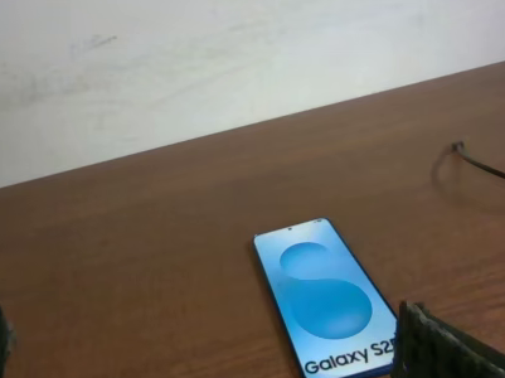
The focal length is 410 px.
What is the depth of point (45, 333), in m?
0.35
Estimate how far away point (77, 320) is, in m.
0.35
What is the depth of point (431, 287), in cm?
30.4
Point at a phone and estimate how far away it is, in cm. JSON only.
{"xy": [338, 316], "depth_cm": 29.1}
